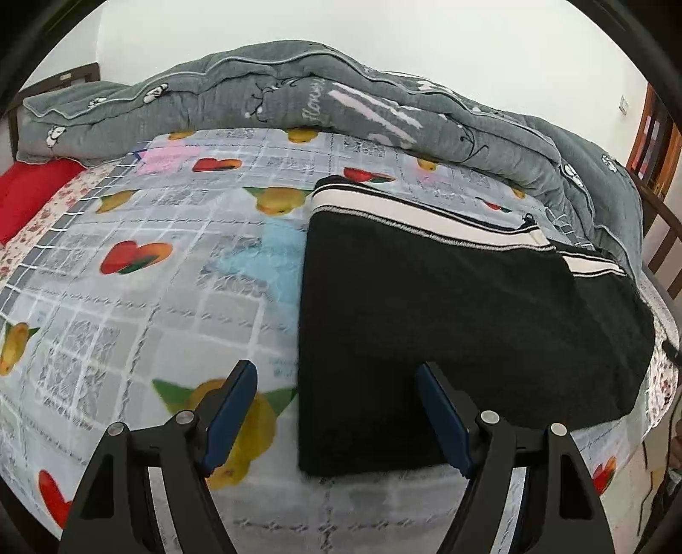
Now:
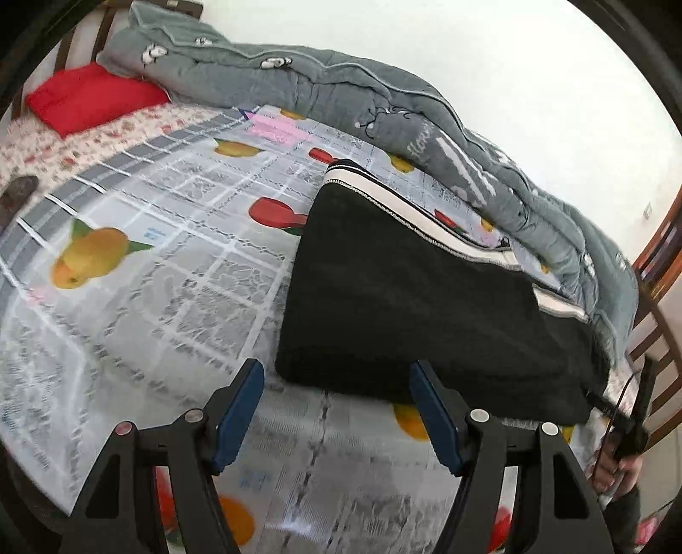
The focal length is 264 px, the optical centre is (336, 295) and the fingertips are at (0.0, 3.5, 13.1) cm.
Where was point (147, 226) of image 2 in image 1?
[38, 311]
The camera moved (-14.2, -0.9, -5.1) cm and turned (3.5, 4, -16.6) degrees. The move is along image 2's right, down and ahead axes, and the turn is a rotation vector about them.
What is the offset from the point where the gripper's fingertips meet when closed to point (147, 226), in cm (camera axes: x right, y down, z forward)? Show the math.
In image 1: (38, 311)
Lens distortion: too large to triangulate
Estimated depth ~ 15.1 cm
Right of the camera ~ -13.8 cm
Down from the camera ~ -5.1 cm
From the fingertips = (right, down, depth) - fingertips = (-13.8, -5.1, 15.1) - (0.0, 3.5, 13.1) = (-13.8, -8.6, 2.0) cm
Between the fingers? no
